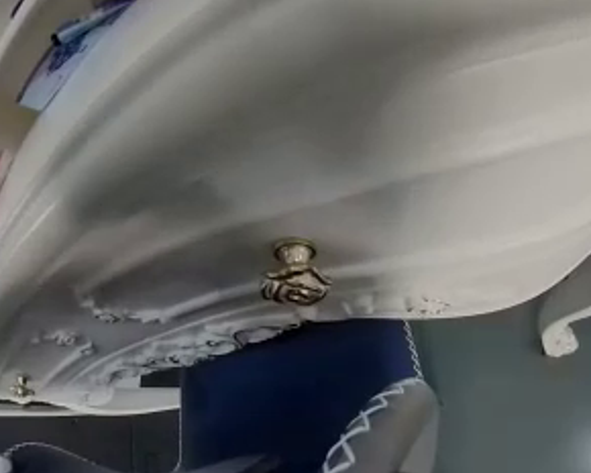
Q1. How much distance lies between the spot at pixel (174, 143) and the spot at pixel (575, 404), point to point (cm)?
A1. The direct distance between the spot at pixel (174, 143) and the spot at pixel (575, 404) works out to 81.4 cm.

Q2. Where in the image can you see a brass knob?
A2. (296, 278)

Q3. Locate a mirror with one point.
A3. This image doesn't seem to have a mirror in it.

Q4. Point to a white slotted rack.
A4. I don't see a white slotted rack.

